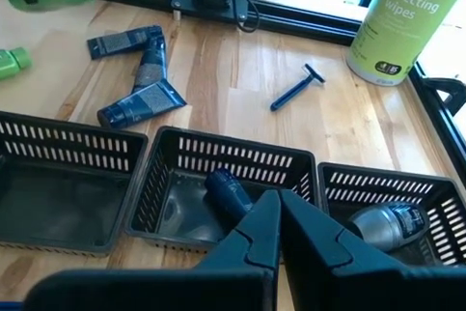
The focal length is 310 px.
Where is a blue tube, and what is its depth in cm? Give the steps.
Pixel: (155, 98)
Endpoints: (98, 120), (176, 91)
Apparent span = sqrt((176 - 98)^2 + (120 - 91)^2) = 83 px
Real span: about 9.7 cm
Depth = focal length * real span / apparent span = 310 * 9.7 / 83 = 36.2 cm
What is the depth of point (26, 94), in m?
0.36
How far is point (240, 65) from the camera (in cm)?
47.3
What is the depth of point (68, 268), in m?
0.25
